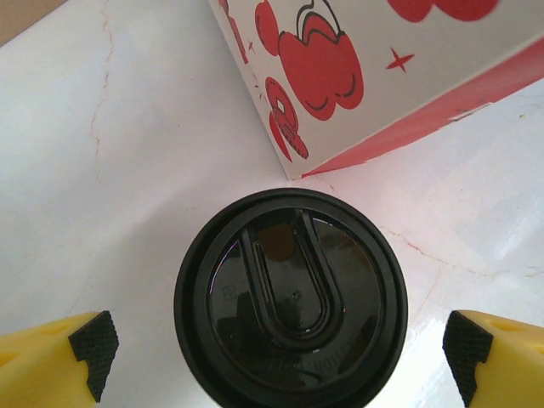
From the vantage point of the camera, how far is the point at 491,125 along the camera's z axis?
0.288 metres

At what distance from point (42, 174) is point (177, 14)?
18.8cm

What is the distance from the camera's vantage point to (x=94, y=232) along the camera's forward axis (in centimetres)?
24.0

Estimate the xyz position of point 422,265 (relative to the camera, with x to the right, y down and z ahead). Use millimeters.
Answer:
(110, 46, 244)

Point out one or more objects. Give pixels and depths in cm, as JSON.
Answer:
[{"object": "takeout coffee", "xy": [291, 297], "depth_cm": 11.9}]

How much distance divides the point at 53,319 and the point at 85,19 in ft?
0.855

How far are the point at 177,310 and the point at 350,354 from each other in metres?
0.064

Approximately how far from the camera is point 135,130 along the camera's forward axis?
26.9cm

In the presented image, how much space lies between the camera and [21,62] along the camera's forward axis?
11.24 inches

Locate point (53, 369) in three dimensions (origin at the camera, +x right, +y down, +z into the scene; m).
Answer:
(-0.047, 0.035, 0.071)

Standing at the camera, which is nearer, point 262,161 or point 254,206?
point 254,206

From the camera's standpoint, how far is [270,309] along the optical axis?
0.381ft

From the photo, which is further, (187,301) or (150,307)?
(150,307)

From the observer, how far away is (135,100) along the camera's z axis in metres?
0.278

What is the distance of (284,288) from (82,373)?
6.5 cm

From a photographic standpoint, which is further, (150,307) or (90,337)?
(150,307)

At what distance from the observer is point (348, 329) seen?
11.7 cm

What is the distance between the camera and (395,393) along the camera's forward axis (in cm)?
21.6
